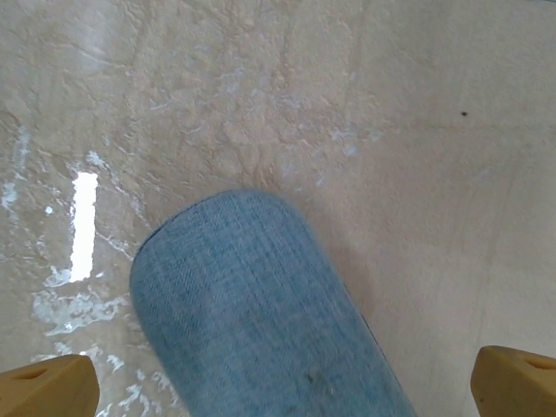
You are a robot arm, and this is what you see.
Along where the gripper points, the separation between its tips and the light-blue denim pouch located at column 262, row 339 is 1 centimetre.
